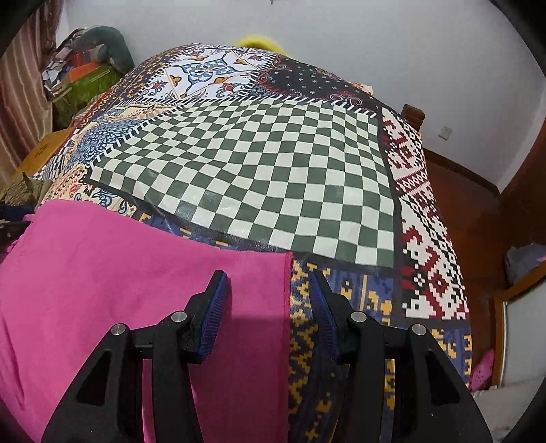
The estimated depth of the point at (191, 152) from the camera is 0.19 m.
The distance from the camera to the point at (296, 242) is 0.14 m.
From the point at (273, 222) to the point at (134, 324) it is 0.11 m.
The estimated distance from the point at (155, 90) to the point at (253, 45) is 0.92 m.
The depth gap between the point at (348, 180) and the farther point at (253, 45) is 0.66 m.
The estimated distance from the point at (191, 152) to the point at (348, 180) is 0.15 m.
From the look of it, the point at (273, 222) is 0.15 m from the camera.
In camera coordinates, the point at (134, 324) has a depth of 0.09 m.
